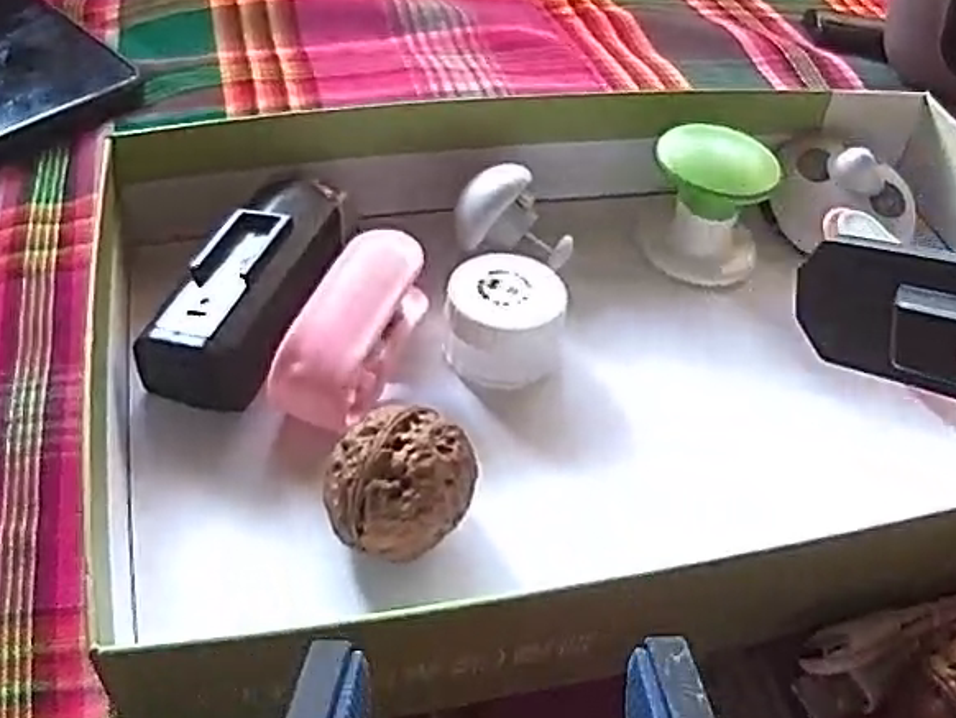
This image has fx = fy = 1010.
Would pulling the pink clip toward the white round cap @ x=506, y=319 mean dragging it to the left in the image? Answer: no
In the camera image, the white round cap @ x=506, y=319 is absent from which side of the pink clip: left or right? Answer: left
